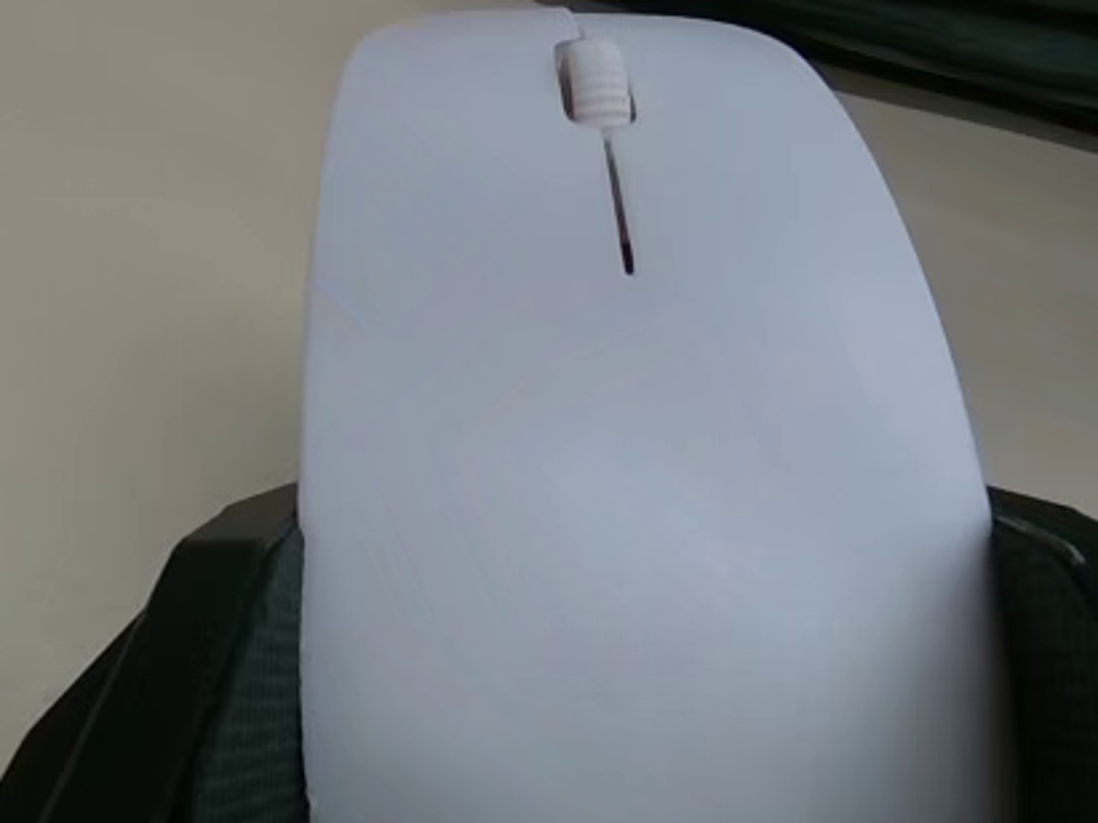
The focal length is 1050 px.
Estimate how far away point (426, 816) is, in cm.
7.3
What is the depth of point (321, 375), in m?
0.087
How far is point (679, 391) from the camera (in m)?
0.086
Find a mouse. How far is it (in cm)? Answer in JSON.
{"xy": [655, 717], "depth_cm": 7.4}
